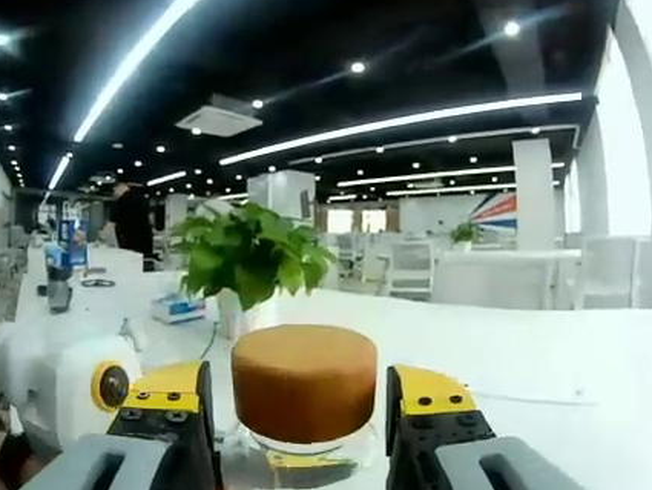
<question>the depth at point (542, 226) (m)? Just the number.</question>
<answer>4.07</answer>
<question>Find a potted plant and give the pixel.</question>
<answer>(249, 254)</answer>
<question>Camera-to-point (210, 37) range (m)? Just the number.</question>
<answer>2.44</answer>
